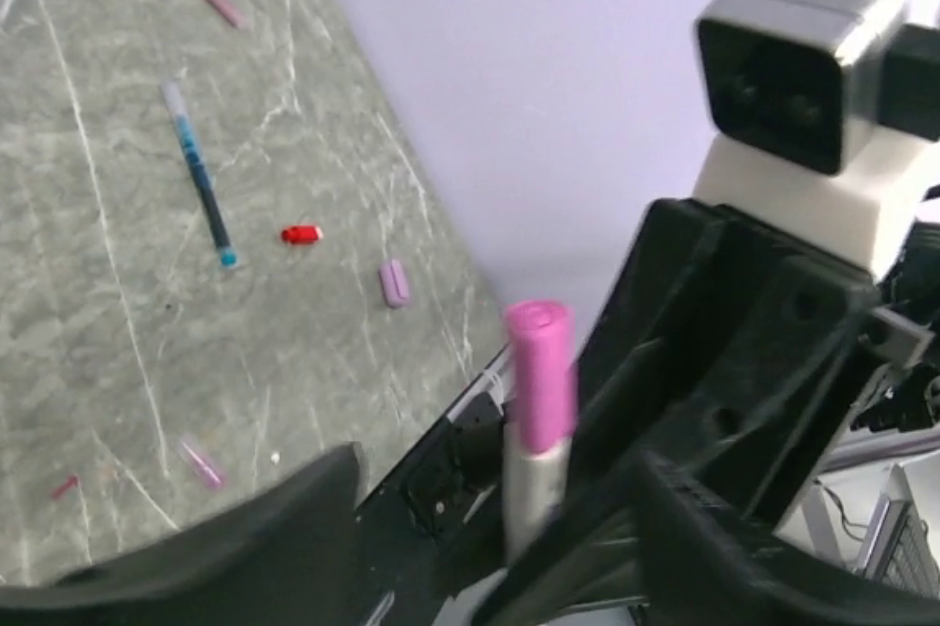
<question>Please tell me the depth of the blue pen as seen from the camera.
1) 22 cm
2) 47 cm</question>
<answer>2</answer>
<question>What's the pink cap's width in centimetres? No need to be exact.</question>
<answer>1 cm</answer>
